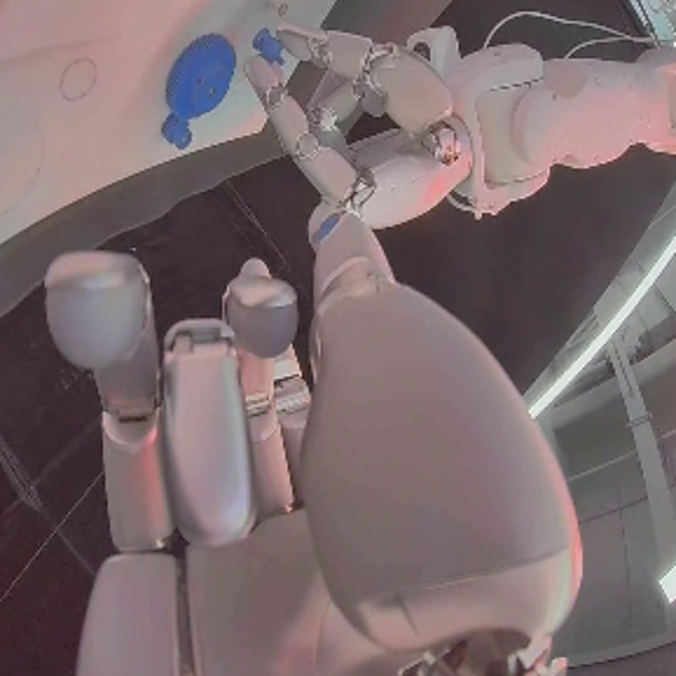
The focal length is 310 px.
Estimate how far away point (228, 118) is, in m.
0.30
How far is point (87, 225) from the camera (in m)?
0.22
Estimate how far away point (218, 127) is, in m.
0.29
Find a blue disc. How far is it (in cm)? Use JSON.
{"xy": [199, 69], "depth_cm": 18.9}
